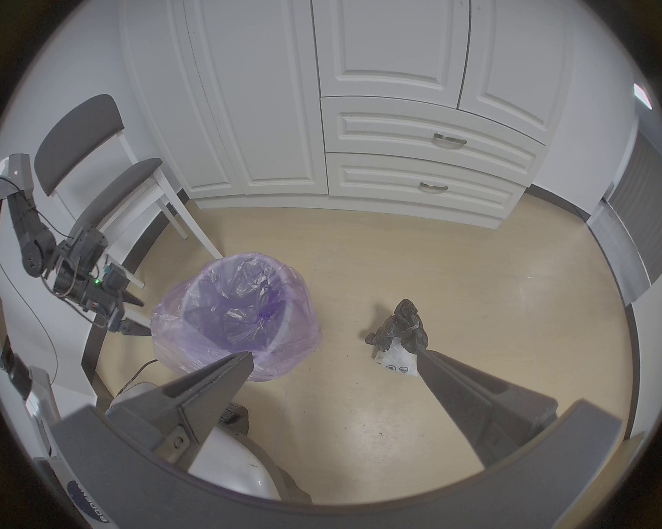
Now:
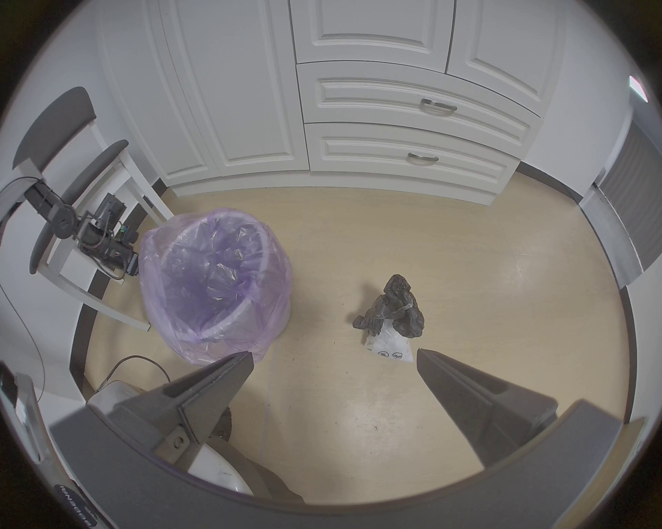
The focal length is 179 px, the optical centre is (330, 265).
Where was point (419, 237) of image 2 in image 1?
[427, 261]
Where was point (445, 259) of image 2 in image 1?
[451, 282]
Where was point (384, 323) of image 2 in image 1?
[393, 341]
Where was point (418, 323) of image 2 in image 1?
[423, 342]
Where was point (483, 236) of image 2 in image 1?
[488, 260]
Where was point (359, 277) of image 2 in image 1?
[372, 297]
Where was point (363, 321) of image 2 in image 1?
[375, 338]
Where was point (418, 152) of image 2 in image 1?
[429, 181]
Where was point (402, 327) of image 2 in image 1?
[409, 344]
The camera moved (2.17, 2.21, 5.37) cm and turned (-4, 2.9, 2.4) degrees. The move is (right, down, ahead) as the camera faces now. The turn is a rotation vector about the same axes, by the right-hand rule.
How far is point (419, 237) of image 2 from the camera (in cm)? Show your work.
Same point in image 1: (427, 261)
Lens distortion: too large to triangulate
Depth by eye ≈ 54.9 cm
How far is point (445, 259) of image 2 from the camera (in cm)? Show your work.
Same point in image 1: (451, 282)
Lens distortion: too large to triangulate
Depth by eye ≈ 50.2 cm
